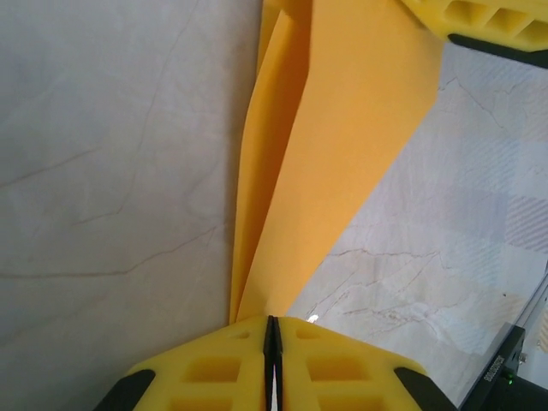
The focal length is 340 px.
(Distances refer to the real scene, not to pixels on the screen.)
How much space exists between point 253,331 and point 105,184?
46 millimetres

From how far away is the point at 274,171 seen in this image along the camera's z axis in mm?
85

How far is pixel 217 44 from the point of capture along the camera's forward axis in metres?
0.069

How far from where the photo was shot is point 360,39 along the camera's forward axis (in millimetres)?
99

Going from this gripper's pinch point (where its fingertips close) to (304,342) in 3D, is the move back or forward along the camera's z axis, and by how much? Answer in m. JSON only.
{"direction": "back", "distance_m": 0.020}

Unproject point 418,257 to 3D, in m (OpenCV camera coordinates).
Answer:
(0.071, 0.024, 0.158)

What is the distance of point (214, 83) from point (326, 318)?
0.278 ft

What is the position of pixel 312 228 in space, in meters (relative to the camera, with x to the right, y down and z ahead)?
(0.013, 0.006, 0.100)

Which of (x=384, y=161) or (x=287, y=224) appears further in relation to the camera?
(x=384, y=161)

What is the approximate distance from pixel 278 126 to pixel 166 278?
4.4 cm

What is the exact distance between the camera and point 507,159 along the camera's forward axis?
0.765 ft

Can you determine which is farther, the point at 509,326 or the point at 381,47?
the point at 509,326

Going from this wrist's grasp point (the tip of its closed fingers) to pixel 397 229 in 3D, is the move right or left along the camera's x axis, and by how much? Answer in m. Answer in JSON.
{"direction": "right", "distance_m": 0.053}

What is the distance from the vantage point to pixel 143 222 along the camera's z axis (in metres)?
0.065

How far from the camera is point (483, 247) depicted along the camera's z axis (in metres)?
0.233

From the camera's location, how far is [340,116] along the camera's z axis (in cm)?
9.9

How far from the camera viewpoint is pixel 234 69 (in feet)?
0.239

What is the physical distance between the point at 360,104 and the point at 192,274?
0.073m

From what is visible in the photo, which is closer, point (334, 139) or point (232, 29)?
point (232, 29)

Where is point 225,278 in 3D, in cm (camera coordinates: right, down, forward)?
(-1.1, 1.8, 8.2)

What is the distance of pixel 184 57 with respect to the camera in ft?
0.212

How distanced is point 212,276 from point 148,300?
1.6 centimetres

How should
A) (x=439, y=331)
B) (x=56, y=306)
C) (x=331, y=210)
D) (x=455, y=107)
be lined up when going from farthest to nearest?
1. (x=439, y=331)
2. (x=455, y=107)
3. (x=331, y=210)
4. (x=56, y=306)

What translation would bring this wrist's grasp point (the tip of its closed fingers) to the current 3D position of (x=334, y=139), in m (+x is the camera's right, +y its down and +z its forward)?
(0.018, -0.055, 0.007)

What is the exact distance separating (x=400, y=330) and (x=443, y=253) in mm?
51

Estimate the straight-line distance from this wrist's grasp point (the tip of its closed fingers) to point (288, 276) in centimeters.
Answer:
1.6

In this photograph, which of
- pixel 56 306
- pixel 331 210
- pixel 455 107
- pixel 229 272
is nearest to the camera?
pixel 56 306
